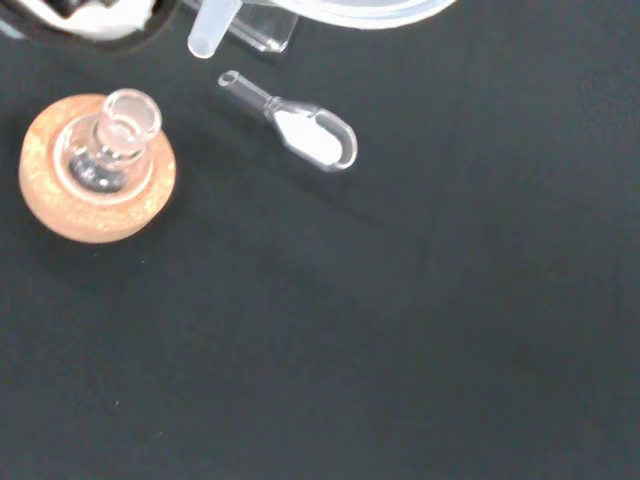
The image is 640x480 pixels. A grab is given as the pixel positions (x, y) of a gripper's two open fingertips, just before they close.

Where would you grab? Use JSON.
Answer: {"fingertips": [[77, 90], [178, 152]]}

